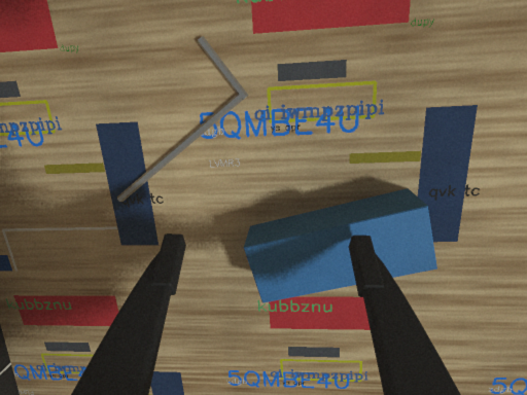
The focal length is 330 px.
Sighting down the gripper, is the hex key near x=202, y=128 within 0.017m of that line? Yes or no?
Answer:
no
am I lined up on the block near x=324, y=241 to within 0.04m
Yes or no?
Answer:
yes
At what distance from the camera does the hex key near x=202, y=128 appear? Give it in m. A rough figure will do.
Answer:
0.15m
Compute the distance from the fingertips to point x=173, y=202. Give it in m. A rough figure will do.
Answer:
0.06m
If the hand keeps moving straight where it points, how far until the fingertips are level with point x=336, y=198? Give it in m. A rough figure will do.
Answer:
0.03m
